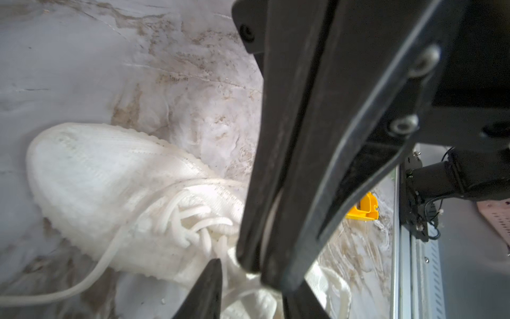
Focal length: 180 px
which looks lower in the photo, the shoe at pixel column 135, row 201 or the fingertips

the fingertips

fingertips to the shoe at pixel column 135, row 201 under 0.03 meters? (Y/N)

N

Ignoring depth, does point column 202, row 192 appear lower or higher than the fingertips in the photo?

higher

